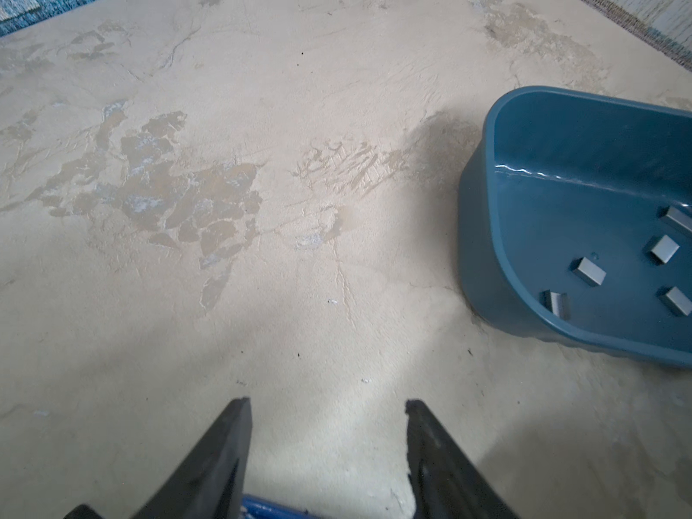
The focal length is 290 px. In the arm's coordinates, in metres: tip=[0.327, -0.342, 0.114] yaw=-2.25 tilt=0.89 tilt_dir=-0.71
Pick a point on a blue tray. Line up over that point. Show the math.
Blue tray: at (580, 166)
Where the gripper would land: (317, 405)
Gap right in the image ≈ 0.220 m
Gap up in the image ≈ 0.165 m
Image right, in the arm's axes = (cos(yaw), sin(yaw)) = (cos(-2.25), sin(-2.25)) = (-0.628, -0.778)
Image up, in the arm's axes = (-sin(yaw), cos(yaw)) = (0.778, -0.628)
Move = gap right × image right + gap up × image up = 0.220 × (-0.628, -0.778) + 0.165 × (0.778, -0.628) = (-0.010, -0.275) m
New position = tip + move = (0.327, -0.342) + (-0.010, -0.275) = (0.317, -0.617) m
Length of the move = √((-0.010)² + (-0.275)²) = 0.275 m
Lined up already (within 0.02 m)? 0.275 ≥ 0.02, so no
